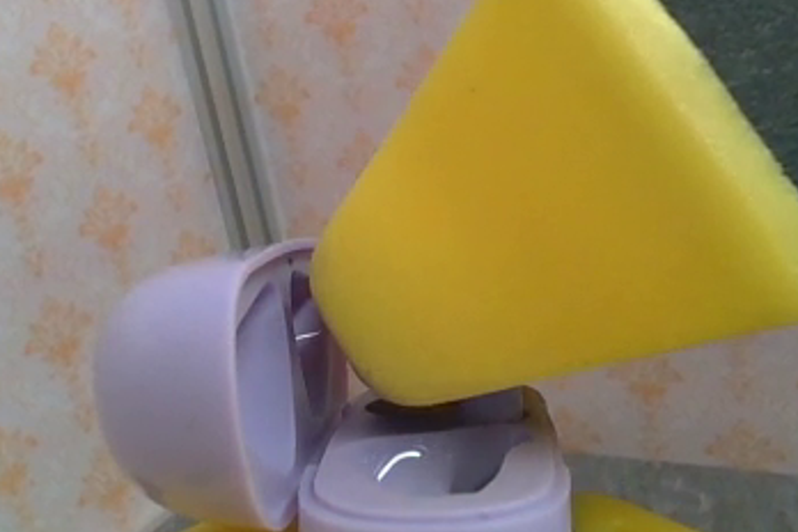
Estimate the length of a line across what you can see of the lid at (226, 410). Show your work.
Real span ≈ 1.9 cm
Opposite edges: (195, 265), (251, 527)
Span in the image = √((251 − 195)² + (527 − 265)²) = 268 px
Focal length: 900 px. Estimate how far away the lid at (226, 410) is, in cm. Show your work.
Depth = focal length × real span / span in the image = 900 × 1.9 / 268 = 6.4 cm
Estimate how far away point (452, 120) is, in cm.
6.6
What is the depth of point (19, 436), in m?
0.621
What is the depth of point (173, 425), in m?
0.061
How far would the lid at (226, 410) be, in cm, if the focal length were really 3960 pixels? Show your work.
Depth = focal length × real span / span in the image = 3960 × 1.9 / 268 = 28.1 cm
